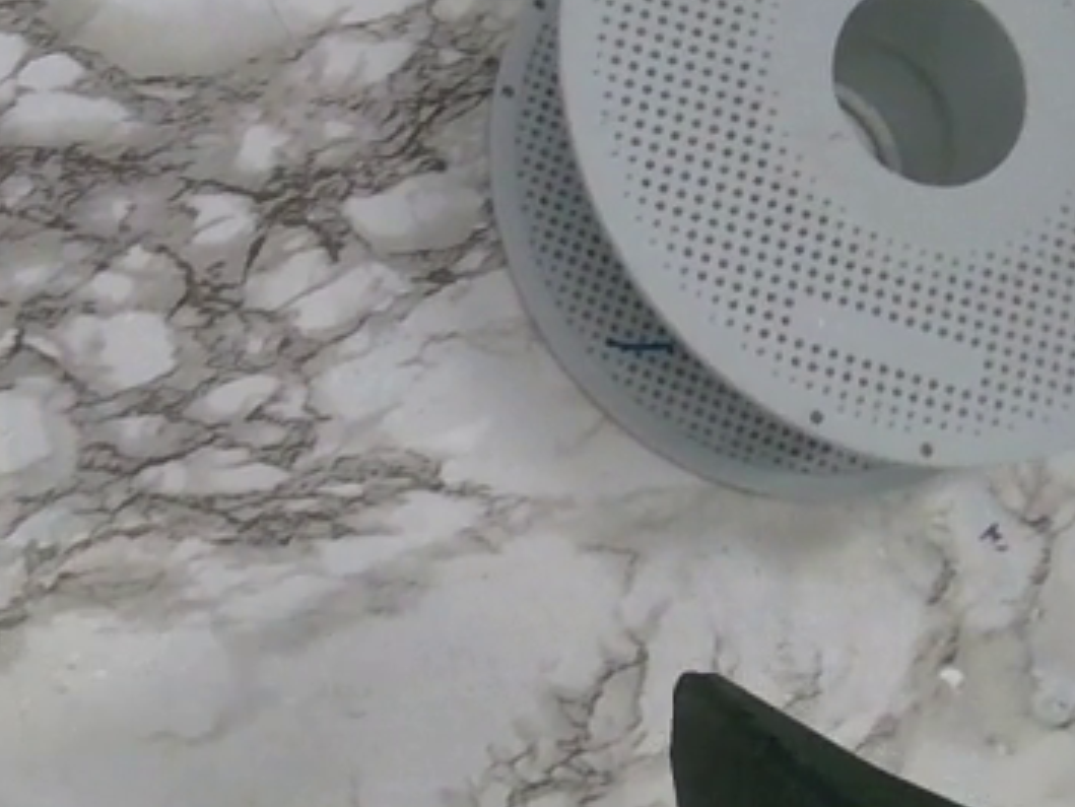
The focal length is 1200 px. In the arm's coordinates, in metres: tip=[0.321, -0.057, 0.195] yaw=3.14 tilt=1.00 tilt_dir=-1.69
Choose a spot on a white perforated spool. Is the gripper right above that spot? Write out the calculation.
White perforated spool: pixel (1009, 315)
Spot straight below the gripper: (228, 697)
Gap right in the picture ≈ 0.191 m
Gap up in the picture ≈ 0.094 m
Picture right, in the arm's axes = (cos(yaw), sin(yaw)) = (cos(3.14), sin(3.14)) = (-1.000, 0.002)
Picture up, in the arm's axes = (-sin(yaw), cos(yaw)) = (-0.002, -1.000)
Move = gap right × picture right + gap up × picture up = 0.191 × (-1.000, 0.002) + 0.094 × (-0.002, -1.000) = (-0.191, -0.094) m
Target = tip + move = (0.321, -0.057) + (-0.191, -0.094) = (0.130, -0.151) m
Distance to move = √((-0.191)² + (-0.094)²) = 0.213 m
Lined up (within 0.02 m)? 0.213 ≥ 0.02, so no
